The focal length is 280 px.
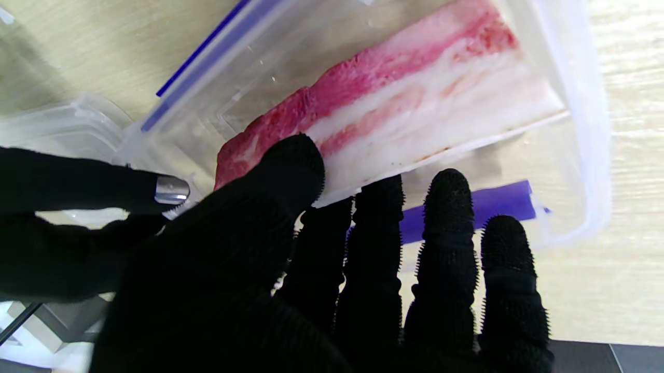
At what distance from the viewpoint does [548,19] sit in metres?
0.117

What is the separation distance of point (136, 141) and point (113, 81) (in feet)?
0.166

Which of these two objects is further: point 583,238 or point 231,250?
point 583,238

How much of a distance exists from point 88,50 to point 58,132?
0.352 ft

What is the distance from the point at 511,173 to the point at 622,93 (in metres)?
0.065

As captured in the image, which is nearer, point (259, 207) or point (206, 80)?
point (259, 207)

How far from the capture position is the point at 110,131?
0.220m

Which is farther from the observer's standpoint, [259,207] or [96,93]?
[96,93]

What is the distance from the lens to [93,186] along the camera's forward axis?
128 millimetres

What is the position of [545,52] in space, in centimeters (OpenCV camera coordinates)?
(9.4, -6.1, 12.7)

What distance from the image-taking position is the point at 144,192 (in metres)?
0.140

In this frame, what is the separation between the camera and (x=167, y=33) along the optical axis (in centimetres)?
15.5

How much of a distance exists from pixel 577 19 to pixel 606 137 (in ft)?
0.230

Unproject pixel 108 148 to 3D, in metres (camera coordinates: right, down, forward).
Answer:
(-0.194, -0.033, 0.236)

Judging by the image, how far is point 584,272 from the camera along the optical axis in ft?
0.768

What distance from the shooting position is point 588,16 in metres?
0.113

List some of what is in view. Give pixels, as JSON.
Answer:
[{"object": "bacon slab", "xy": [394, 98]}]

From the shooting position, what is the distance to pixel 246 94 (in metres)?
0.171
